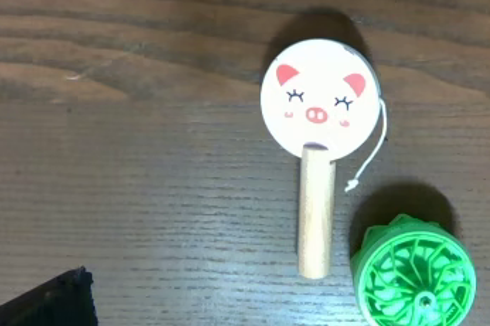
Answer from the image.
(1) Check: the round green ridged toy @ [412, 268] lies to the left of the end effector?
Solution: No
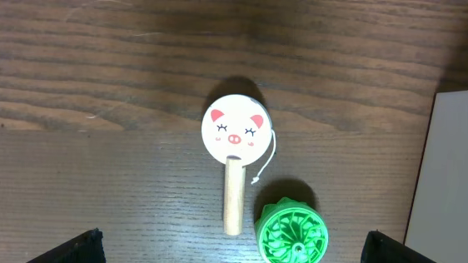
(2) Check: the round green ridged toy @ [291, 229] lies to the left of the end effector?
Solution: No
